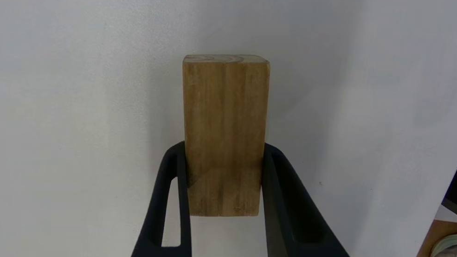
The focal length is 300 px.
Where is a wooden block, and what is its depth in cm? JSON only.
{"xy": [225, 78], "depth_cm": 9.6}
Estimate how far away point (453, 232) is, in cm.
97.2
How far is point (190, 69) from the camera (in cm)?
9.5
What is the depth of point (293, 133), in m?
0.133
